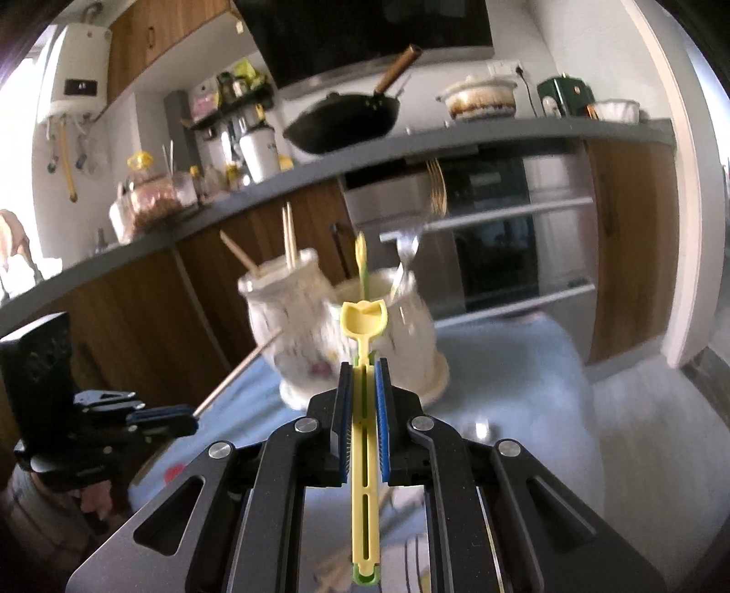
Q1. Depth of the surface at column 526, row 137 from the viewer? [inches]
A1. I'd estimate 17.1 in.

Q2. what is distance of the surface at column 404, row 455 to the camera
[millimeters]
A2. The depth is 72 mm.

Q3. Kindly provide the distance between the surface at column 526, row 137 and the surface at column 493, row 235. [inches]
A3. That's roughly 9.1 in.

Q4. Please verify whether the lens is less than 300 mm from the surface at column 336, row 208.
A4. nope

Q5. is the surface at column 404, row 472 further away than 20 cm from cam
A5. nope

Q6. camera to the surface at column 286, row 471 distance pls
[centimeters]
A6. 6.0 cm, roughly.

